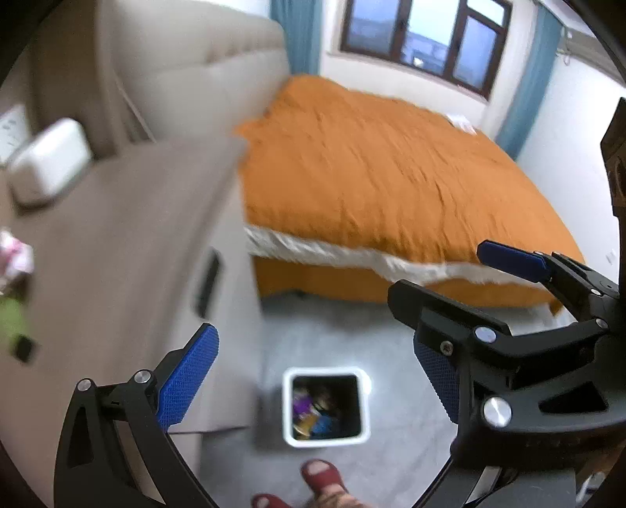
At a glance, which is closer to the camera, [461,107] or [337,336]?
[337,336]

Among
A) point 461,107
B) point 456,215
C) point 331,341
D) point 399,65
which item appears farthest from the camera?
point 461,107

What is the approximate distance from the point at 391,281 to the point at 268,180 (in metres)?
0.465

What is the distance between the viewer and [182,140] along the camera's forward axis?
0.264m

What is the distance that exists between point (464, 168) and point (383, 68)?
4.842 ft

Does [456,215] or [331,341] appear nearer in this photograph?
[456,215]

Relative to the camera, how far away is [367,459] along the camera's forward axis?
0.637 metres

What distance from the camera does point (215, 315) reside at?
27.6 centimetres

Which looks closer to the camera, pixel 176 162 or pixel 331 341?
pixel 176 162

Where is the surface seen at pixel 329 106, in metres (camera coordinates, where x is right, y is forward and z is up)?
(0.093, 1.150, 0.877)

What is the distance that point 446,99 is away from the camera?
5.612 feet

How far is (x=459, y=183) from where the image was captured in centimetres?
82.8

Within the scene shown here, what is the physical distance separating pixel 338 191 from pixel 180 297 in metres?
0.577

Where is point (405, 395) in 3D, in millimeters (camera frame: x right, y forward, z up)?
(371, 799, -533)

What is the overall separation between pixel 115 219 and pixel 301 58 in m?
2.112

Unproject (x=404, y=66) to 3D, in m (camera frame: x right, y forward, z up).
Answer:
(0.855, 1.566, 1.824)

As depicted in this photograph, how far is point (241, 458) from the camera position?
60.7cm

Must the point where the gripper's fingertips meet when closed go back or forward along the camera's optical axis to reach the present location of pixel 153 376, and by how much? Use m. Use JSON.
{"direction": "back", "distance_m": 0.068}

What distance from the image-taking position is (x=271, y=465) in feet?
1.983

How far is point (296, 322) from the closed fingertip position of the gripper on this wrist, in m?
0.863

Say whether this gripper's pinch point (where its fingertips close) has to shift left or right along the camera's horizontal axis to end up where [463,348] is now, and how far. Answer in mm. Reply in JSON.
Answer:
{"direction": "right", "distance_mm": 47}

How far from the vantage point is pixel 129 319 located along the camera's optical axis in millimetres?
117

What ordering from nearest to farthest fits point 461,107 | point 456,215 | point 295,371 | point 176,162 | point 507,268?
point 507,268 → point 176,162 → point 295,371 → point 456,215 → point 461,107

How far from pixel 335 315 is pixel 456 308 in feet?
3.125

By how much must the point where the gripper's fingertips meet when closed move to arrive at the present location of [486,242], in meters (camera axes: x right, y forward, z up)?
(0.125, 0.010, 0.049)

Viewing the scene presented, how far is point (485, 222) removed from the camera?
0.697 meters

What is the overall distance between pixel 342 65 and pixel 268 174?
1820 millimetres
